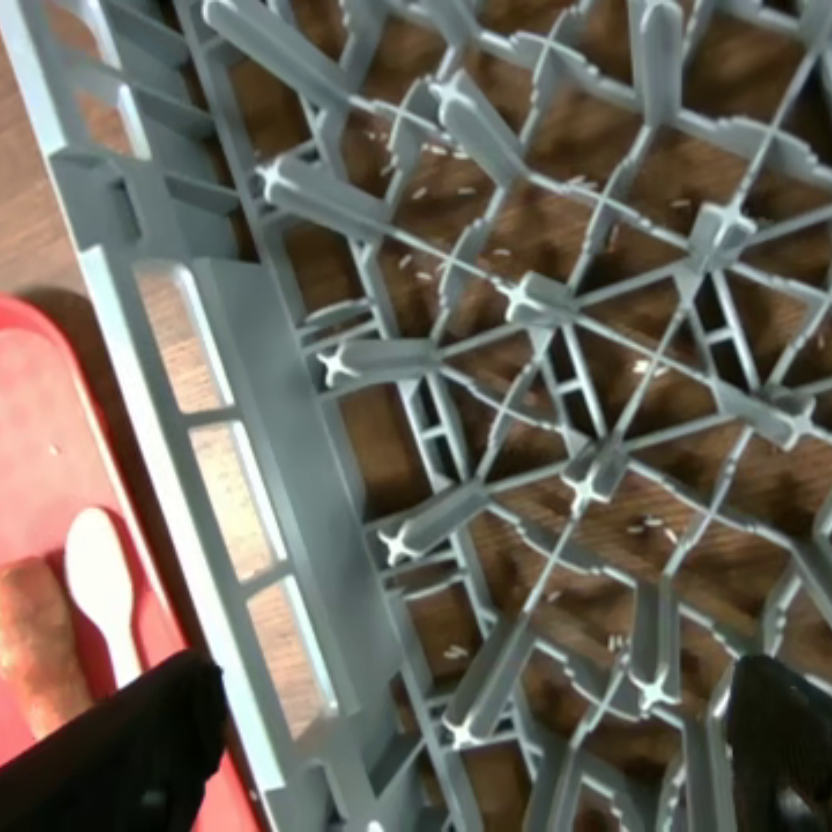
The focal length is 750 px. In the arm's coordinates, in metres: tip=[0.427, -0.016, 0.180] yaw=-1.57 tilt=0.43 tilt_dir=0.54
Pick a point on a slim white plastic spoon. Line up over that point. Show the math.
Slim white plastic spoon: at (100, 585)
Spot straight below the gripper: (574, 503)
Gap right in the image ≈ -0.214 m
Gap up in the image ≈ -0.058 m
Image right, in the arm's axes = (cos(yaw), sin(yaw)) = (cos(-1.57), sin(-1.57)) = (0.001, -1.000)
Image up, in the arm's axes = (-sin(yaw), cos(yaw)) = (1.000, 0.001)
Move = gap right · image right + gap up · image up = -0.214 · (0.001, -1.000) + (-0.058) · (1.000, 0.001) = (-0.058, 0.214) m
New position = tip + move = (0.427, -0.016) + (-0.058, 0.214) = (0.369, 0.198) m
Length of the move = √((-0.058)² + 0.214²) = 0.222 m
Lined up to begin with (within 0.02 m)? 0.222 ≥ 0.02, so no
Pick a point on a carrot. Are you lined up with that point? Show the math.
Carrot: at (19, 599)
Spot straight below the gripper: (574, 503)
Gap right in the image ≈ -0.238 m
Gap up in the image ≈ -0.060 m
Image right, in the arm's axes = (cos(yaw), sin(yaw)) = (cos(-1.57), sin(-1.57)) = (0.001, -1.000)
Image up, in the arm's axes = (-sin(yaw), cos(yaw)) = (1.000, 0.001)
Move = gap right · image right + gap up · image up = -0.238 · (0.001, -1.000) + (-0.060) · (1.000, 0.001) = (-0.060, 0.238) m
New position = tip + move = (0.427, -0.016) + (-0.060, 0.238) = (0.367, 0.222) m
Length of the move = √((-0.060)² + 0.238²) = 0.245 m
Lined up (within 0.02 m)? 0.245 ≥ 0.02, so no
